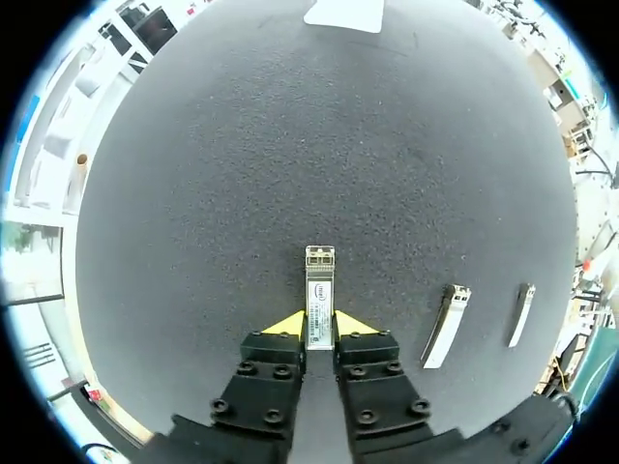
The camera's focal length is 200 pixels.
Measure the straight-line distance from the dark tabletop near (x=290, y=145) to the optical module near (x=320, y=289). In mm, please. Around 81 mm.
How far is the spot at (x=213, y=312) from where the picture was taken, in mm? Around 100 mm.
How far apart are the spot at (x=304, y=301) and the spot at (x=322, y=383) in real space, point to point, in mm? Around 53 mm.
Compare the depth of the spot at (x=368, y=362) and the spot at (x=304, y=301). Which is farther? The spot at (x=304, y=301).
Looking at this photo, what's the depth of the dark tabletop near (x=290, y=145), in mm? Around 108 mm.
